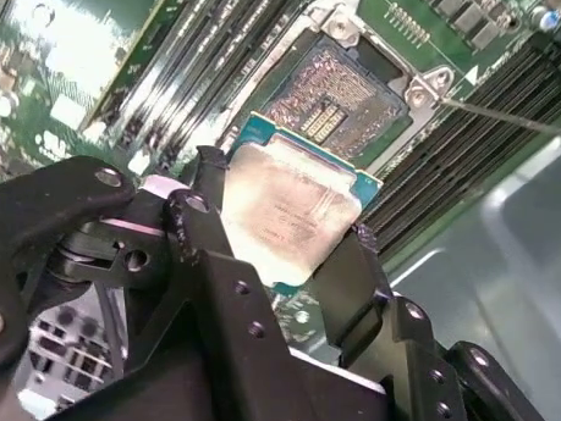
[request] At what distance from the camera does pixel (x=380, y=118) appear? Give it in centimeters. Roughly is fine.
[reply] About 22 centimetres.
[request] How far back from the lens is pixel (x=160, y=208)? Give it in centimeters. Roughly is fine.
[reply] About 11 centimetres.
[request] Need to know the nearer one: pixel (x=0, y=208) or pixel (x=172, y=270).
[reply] Pixel (x=0, y=208).
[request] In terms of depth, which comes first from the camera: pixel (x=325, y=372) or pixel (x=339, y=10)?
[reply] Pixel (x=325, y=372).
